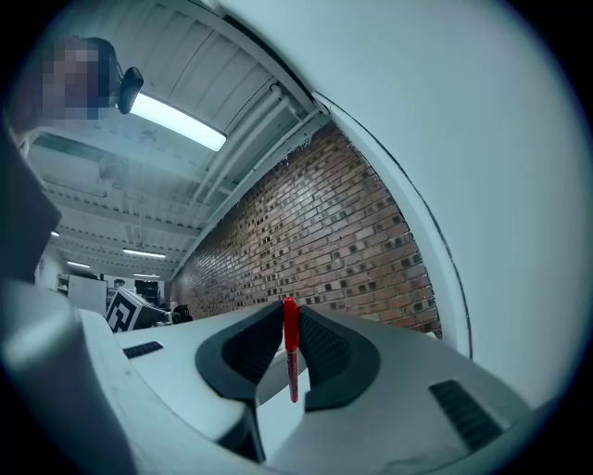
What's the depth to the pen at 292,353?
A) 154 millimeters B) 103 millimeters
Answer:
B
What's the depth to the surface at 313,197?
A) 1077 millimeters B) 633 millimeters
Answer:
A
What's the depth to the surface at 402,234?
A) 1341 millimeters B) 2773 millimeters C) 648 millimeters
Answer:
C
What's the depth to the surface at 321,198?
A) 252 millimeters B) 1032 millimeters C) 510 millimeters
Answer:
B
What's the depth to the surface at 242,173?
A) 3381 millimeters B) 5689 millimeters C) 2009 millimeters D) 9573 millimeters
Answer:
C
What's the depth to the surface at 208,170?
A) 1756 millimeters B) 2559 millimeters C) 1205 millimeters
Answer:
A
